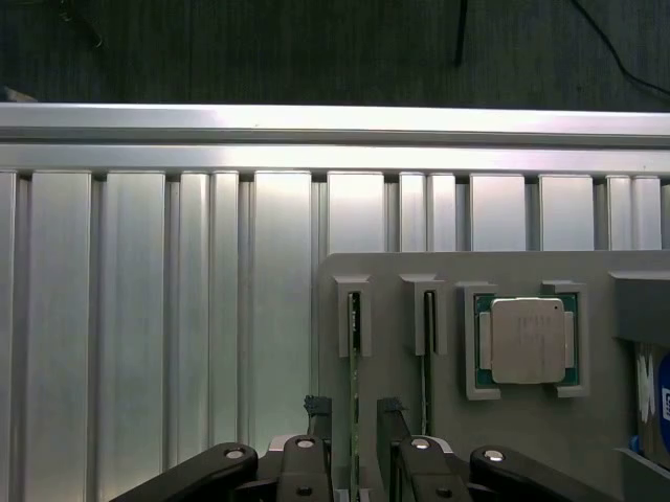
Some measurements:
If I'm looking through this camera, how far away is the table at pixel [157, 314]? approx. 220 mm
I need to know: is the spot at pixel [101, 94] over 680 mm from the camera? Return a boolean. true
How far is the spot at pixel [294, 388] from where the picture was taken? approx. 220 mm
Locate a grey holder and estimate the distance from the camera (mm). [450, 413], 215 mm
